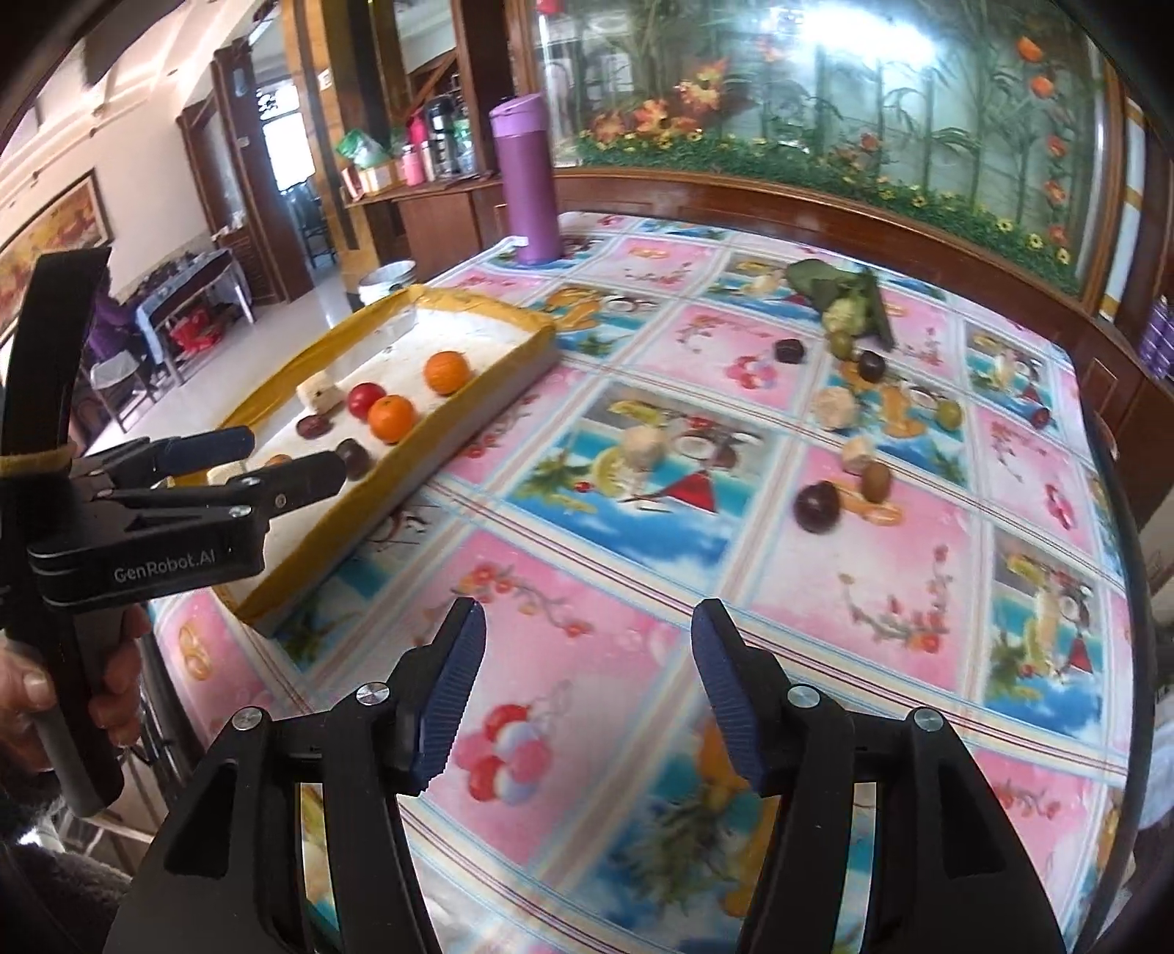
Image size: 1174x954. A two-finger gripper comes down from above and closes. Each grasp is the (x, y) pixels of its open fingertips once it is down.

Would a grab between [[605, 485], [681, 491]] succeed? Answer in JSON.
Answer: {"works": false, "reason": "misses"}

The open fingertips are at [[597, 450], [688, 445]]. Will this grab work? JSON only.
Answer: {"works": true}

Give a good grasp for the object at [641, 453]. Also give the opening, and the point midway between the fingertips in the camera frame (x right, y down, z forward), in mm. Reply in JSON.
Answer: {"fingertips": [[608, 454], [679, 455]], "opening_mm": 42, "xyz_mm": [36, -21, 264]}

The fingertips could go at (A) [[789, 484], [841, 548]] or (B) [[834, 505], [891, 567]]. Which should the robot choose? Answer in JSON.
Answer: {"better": "A", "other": "finger_hits_object"}

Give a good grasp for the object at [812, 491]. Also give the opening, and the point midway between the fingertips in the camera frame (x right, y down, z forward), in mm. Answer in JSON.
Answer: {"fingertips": [[777, 496], [850, 533]], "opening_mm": 46, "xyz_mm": [124, 13, 222]}

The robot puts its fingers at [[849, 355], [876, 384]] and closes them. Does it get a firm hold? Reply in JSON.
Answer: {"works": false, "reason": "blocked"}

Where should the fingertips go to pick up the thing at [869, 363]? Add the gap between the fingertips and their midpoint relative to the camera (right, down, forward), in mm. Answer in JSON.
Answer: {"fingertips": [[850, 372], [889, 372]], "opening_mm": 43, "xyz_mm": [234, -96, 306]}

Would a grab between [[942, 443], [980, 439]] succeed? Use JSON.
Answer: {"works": false, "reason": "misses"}

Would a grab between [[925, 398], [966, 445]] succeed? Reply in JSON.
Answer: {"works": true}

